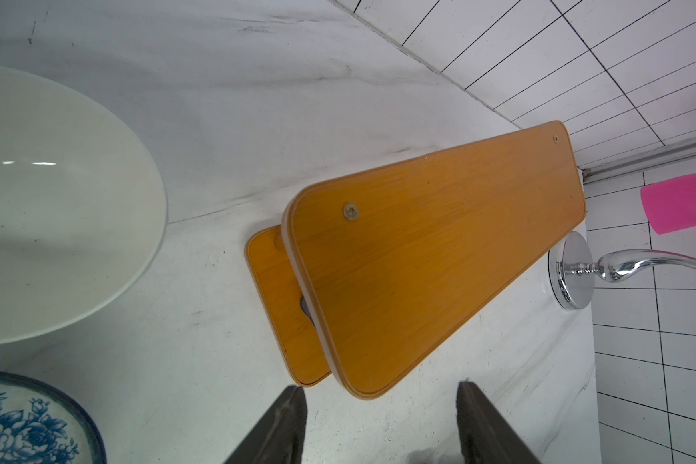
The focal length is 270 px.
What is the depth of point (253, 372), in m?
0.22
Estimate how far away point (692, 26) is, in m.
0.33
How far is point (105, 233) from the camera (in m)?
0.18
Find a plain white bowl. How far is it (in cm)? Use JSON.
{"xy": [73, 211], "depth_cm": 17.4}
